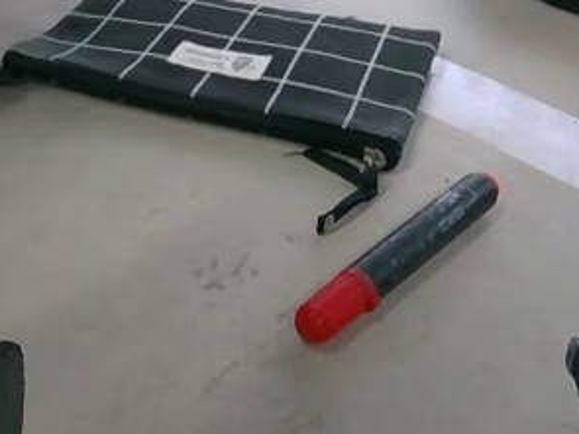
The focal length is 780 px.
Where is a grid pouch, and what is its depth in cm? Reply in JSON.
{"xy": [330, 85], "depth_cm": 37.2}
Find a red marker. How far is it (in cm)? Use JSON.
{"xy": [354, 293], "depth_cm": 27.3}
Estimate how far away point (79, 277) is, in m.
0.30
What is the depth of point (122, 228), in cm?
31.6
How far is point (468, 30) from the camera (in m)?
0.43
